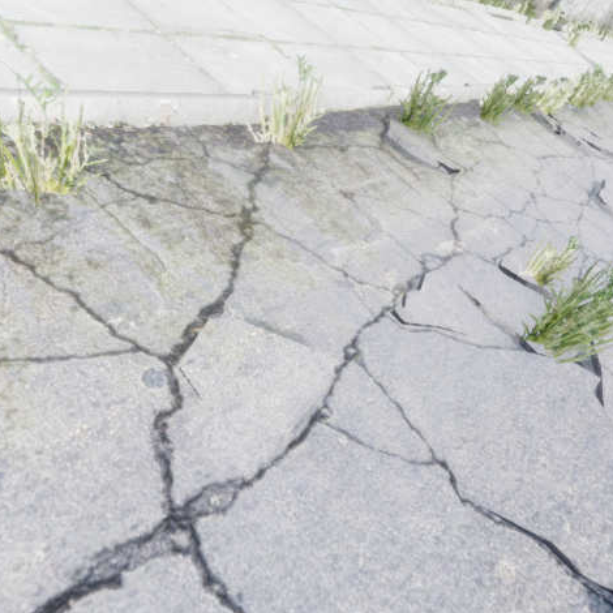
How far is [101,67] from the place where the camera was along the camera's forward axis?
259 centimetres

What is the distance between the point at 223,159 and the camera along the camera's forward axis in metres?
2.38

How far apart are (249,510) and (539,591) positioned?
1.02 meters

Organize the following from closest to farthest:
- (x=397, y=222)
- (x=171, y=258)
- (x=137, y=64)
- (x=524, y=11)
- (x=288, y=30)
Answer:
1. (x=171, y=258)
2. (x=397, y=222)
3. (x=137, y=64)
4. (x=288, y=30)
5. (x=524, y=11)

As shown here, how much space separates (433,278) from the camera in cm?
216

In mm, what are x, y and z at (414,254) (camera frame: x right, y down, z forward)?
(622, -287, 2378)

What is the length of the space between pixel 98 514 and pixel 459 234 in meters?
2.46

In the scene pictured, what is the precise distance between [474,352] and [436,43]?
5.68 metres

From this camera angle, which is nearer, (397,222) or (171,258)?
(171,258)

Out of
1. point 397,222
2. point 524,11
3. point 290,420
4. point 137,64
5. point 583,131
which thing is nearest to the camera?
point 290,420

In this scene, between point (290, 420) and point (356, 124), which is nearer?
point (290, 420)

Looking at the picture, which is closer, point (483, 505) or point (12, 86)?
point (483, 505)

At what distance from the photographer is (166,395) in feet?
4.50

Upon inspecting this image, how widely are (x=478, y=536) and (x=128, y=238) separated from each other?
1.72m

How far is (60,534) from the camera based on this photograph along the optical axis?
1045mm

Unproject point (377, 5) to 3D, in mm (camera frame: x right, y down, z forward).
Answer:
(1044, -4278, 6238)

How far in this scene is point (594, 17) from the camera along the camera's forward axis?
15.8 metres

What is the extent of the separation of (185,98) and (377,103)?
6.07ft

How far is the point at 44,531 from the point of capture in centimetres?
104

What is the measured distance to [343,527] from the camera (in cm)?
124

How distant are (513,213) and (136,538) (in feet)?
10.6

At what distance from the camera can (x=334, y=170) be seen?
2.71 metres

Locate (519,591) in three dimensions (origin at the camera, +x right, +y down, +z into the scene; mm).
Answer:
(707, 944, 1284)
